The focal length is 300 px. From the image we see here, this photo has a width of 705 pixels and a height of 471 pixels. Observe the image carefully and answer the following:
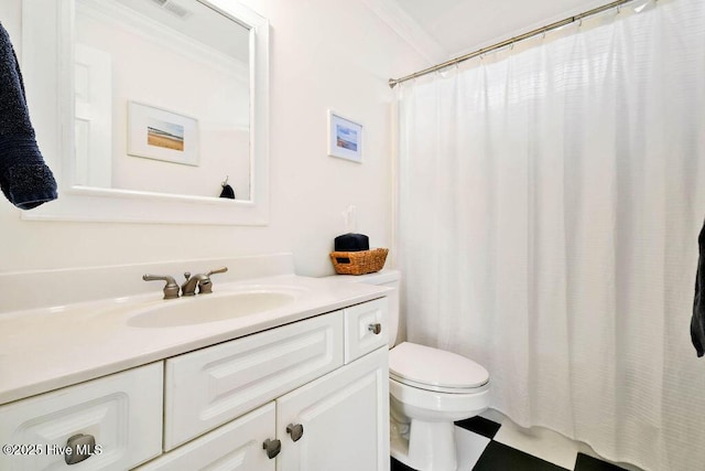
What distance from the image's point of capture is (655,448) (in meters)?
1.13

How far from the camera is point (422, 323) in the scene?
175 cm

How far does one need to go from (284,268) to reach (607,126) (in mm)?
1457

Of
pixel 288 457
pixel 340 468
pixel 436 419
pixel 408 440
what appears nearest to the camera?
pixel 288 457

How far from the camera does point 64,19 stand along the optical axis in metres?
0.80

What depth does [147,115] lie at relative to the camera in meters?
0.95

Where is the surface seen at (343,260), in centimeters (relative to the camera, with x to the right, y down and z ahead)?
(-4, 12, 143)

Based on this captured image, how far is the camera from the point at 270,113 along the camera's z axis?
126cm

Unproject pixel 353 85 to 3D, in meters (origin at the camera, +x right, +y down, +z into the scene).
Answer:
(0.00, -0.82, 1.65)

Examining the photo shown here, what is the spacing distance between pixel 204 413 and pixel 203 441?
5 centimetres

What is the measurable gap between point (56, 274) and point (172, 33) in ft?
2.71

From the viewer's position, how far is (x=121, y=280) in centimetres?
86

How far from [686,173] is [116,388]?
175 centimetres

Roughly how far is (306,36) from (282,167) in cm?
65

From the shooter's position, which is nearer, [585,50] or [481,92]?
[585,50]

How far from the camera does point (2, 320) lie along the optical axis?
0.66 meters

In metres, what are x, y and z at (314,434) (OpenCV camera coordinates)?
(-0.10, 0.50, 0.75)

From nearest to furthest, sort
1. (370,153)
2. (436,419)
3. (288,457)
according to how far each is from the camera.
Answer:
(288,457), (436,419), (370,153)

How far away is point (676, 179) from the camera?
111 cm

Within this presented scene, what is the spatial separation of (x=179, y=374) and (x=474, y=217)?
1448mm

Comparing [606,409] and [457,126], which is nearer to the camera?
[606,409]

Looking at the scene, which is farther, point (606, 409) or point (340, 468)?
point (606, 409)

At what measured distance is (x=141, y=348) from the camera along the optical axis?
491 millimetres
